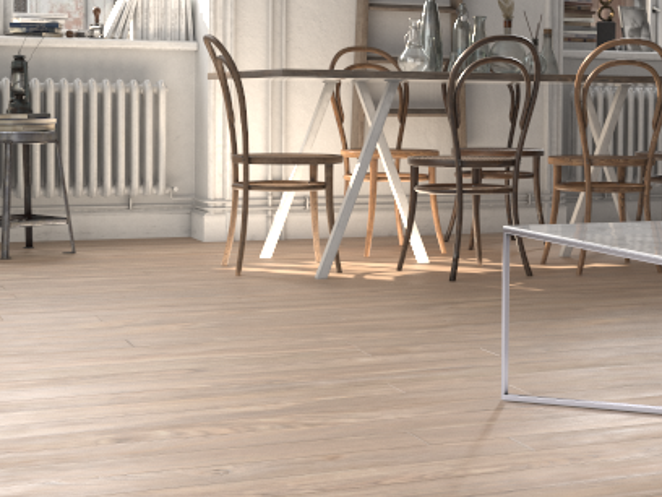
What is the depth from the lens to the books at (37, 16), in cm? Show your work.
Opposite edges: (13, 17), (68, 17)
Physical size across the line of sight ≈ 25.3 cm
Apparent size = 68 - 13 = 55 px
Focal length ≈ 1440 px
Distance from the camera = focal length × physical size / apparent size = 1440 × 25.3 / 55 = 662.4 cm
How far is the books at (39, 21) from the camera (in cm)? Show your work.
Opposite edges: (11, 21), (66, 23)
Physical size across the line of sight ≈ 25.7 cm
Apparent size = √((66 - 11)² + (23 - 21)²) = 55 px
Distance from the camera = focal length × physical size / apparent size = 1440 × 25.7 / 55 = 672.9 cm
